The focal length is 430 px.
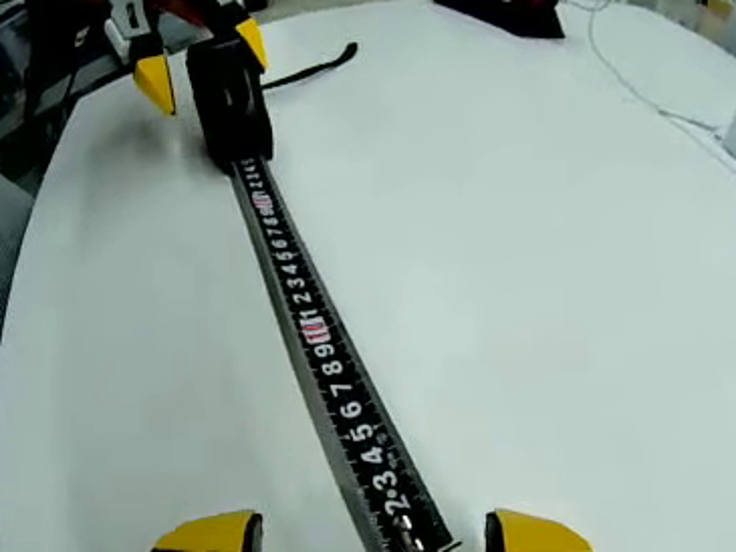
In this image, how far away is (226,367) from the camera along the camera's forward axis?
0.184 metres

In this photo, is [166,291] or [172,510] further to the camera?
[166,291]

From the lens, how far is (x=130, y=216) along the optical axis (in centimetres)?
26.5

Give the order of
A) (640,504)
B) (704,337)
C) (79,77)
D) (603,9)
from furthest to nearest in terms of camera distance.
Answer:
(79,77), (603,9), (704,337), (640,504)

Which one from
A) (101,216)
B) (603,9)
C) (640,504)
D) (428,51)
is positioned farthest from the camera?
(603,9)

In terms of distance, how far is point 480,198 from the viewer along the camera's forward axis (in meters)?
0.245

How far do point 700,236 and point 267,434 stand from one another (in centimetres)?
28.3

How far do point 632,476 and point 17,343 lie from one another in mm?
342

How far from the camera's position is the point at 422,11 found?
0.516m

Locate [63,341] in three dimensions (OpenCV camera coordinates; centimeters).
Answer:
(-17.7, 3.5, 20.0)

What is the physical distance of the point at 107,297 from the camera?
0.218 metres

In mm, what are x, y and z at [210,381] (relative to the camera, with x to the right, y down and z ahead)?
(-72, 47, 180)

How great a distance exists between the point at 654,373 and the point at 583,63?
37.6cm

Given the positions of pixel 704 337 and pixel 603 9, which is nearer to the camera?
pixel 704 337

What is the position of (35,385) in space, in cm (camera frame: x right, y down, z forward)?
(-18.9, 5.8, 18.1)

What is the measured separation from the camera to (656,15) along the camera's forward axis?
0.617m

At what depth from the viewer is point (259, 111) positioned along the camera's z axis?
261 millimetres

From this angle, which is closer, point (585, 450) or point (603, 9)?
point (585, 450)

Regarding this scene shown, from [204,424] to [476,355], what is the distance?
123 mm

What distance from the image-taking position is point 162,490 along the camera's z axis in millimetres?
148

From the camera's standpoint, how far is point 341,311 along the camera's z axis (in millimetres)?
200

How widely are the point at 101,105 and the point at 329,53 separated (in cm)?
29.3

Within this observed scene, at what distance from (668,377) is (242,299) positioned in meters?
0.215
